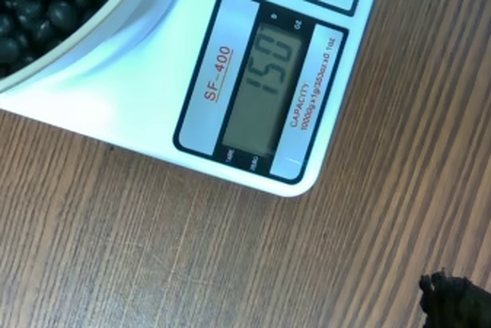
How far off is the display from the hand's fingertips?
11.2cm
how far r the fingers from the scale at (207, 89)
10.6cm
